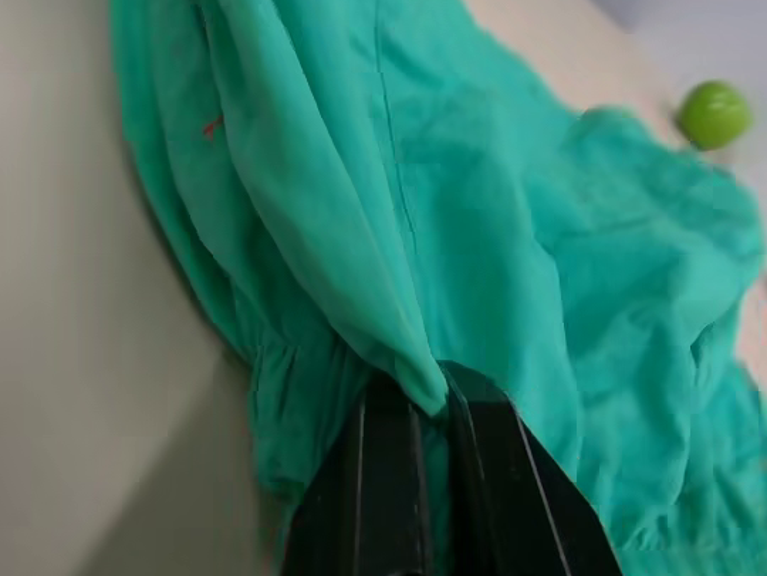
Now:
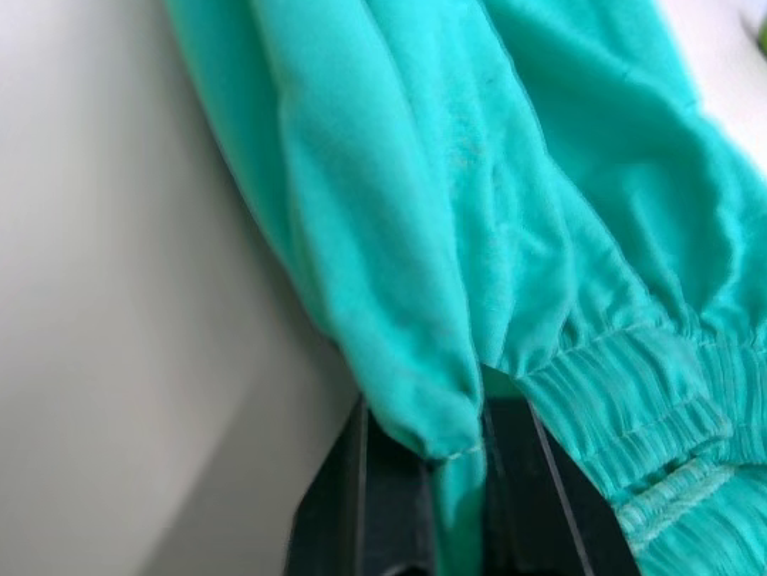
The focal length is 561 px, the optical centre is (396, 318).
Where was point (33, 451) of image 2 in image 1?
[68, 310]
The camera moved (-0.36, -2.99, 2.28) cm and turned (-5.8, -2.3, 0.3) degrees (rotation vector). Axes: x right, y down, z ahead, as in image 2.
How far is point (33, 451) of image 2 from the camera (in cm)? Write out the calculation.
In image 1: (68, 310)
Lens distortion: small
With the camera's turn undone = (68, 310) rotated by (5.8, 2.3, -0.3) degrees = (95, 255)
Disparity in y = 255 − 451 = -196 px
Pixels from centre = 255 − 318 = -63 px
Depth = (focal length × move down − pixels from centre × move ahead) ÷ disparity = (561 × (-2.99) − (-63) × 2.28) ÷ (-196) = (-1677.39 − (-143.64)) ÷ (-196) = -1533.75 ÷ (-196) = 7.8 cm
